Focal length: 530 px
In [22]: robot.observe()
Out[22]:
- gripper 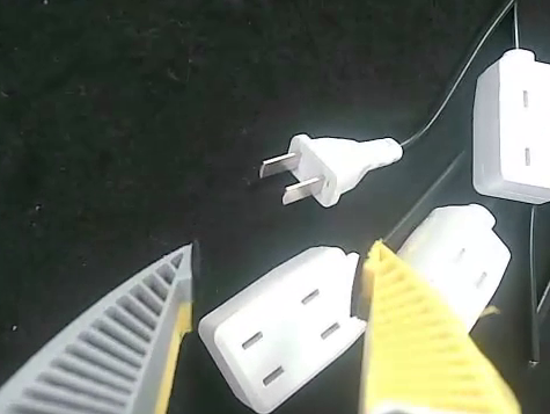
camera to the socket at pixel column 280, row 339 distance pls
Around 14.6 cm.

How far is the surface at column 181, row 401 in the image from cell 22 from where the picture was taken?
Close to 15.6 cm.

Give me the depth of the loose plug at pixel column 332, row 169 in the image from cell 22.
Its depth is about 15.6 cm.

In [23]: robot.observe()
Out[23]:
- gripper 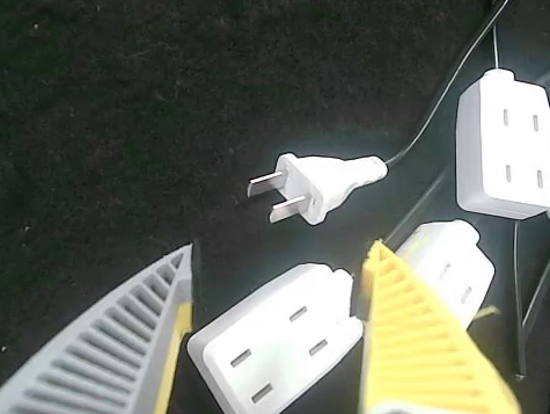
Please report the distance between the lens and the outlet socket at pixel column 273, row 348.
14.8 cm from the camera.

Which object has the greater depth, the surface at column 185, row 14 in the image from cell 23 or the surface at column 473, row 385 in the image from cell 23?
Farther: the surface at column 185, row 14 in the image from cell 23

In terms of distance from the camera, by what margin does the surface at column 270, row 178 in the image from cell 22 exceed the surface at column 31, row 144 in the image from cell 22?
Approximately 2.4 cm.

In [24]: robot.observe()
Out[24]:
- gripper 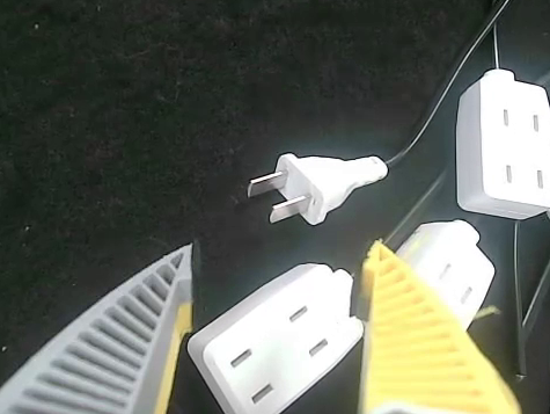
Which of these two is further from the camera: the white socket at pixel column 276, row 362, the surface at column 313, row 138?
That would be the surface at column 313, row 138.

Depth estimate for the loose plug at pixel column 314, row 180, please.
Roughly 16.0 cm from the viewpoint.

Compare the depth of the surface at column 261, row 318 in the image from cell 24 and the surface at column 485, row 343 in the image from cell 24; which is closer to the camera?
The surface at column 261, row 318 in the image from cell 24 is nearer the lens.

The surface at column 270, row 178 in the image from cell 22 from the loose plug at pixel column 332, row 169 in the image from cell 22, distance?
About 2.1 cm apart.

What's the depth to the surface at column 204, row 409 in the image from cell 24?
I'd estimate 16.0 cm.

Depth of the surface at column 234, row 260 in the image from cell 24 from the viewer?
Looks like 16.5 cm.

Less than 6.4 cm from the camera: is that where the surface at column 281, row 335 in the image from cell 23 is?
No.

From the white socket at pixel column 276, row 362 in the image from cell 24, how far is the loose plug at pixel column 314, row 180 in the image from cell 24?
Roughly 5.4 cm.

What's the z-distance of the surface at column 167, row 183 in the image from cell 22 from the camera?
Maybe 15.4 cm.

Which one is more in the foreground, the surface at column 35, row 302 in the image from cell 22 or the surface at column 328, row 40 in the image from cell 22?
Pretty sure it's the surface at column 35, row 302 in the image from cell 22.

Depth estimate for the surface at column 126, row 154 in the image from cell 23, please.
It's about 15.4 cm away.

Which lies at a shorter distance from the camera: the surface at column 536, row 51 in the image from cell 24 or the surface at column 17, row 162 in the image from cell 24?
It's the surface at column 17, row 162 in the image from cell 24.

